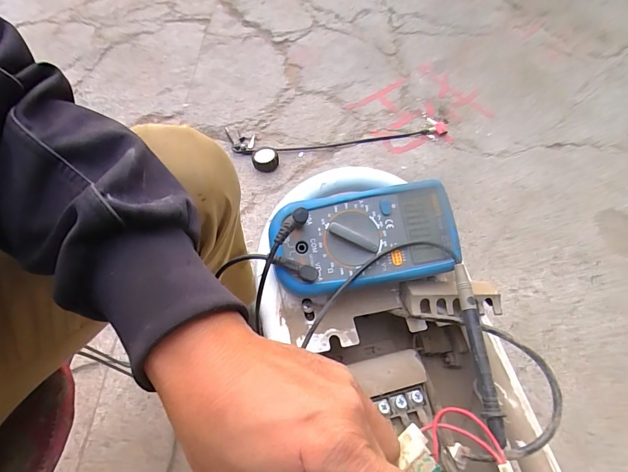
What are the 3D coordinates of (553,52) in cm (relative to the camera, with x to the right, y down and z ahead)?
(84.6, -64.7, 129.5)

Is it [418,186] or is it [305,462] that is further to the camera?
[418,186]

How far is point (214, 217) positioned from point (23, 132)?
15.1 centimetres

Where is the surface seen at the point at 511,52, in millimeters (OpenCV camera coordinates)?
(699, -647, 1299)

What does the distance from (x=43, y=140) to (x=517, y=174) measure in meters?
1.04

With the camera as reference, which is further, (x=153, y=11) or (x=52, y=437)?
(x=153, y=11)

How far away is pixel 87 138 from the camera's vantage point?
233 millimetres

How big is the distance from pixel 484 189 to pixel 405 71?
56.6 cm

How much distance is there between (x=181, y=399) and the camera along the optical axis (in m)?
0.17

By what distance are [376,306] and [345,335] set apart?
0.108 feet

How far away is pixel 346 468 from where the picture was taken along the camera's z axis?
14.9 centimetres

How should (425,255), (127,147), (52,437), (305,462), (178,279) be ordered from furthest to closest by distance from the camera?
1. (52,437)
2. (425,255)
3. (127,147)
4. (178,279)
5. (305,462)

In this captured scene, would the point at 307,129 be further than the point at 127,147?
Yes

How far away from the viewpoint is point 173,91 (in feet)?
4.03

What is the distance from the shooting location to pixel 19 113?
0.22m

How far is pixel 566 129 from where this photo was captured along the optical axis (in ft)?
3.48

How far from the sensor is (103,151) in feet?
0.76

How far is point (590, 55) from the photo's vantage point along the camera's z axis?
50.39 inches

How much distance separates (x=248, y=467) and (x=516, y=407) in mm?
188

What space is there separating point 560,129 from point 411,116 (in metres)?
0.42

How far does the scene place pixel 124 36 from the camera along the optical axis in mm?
1406

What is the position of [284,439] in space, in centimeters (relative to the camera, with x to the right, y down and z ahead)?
(-1.3, 8.7, 15.3)

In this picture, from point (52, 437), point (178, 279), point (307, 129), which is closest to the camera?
point (178, 279)
